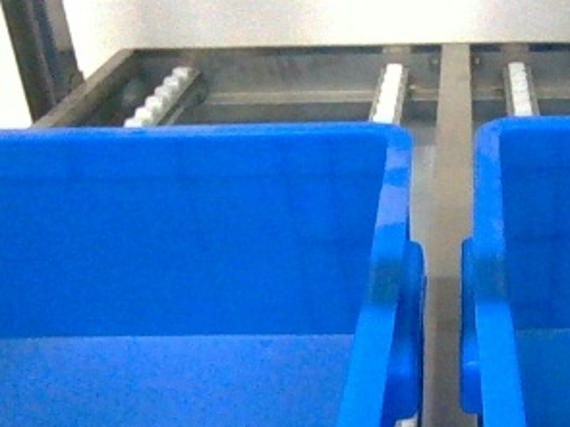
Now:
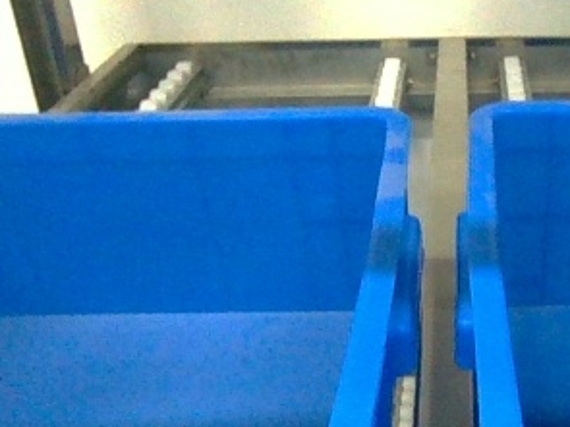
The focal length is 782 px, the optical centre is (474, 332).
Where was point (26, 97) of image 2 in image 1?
[18, 104]
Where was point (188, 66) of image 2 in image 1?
[185, 72]
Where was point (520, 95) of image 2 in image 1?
[526, 103]
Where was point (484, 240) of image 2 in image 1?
[490, 274]
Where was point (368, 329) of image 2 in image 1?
[366, 370]
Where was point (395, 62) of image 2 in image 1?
[397, 68]
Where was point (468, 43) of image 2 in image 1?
[472, 49]
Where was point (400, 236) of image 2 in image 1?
[401, 267]
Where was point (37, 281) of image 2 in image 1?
[22, 302]
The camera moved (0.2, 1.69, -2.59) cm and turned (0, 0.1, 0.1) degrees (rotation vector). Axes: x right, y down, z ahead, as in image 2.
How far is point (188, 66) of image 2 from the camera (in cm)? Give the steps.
Same point in image 1: (185, 72)
Lens distortion: small
Without the rotation = (185, 72) rotated by (0, -0.1, -0.1) degrees = (183, 72)
Shift in y = 72 − 66 = 6 px, too small to triangulate
Estimated depth ≈ 106.7 cm
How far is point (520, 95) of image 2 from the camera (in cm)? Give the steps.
Same point in image 1: (526, 103)
Lens distortion: small
Without the rotation = (526, 103) rotated by (0, -0.1, -0.1) degrees = (524, 103)
Shift in y = 103 − 95 = 8 px, too small to triangulate
Estimated depth ≈ 98.6 cm
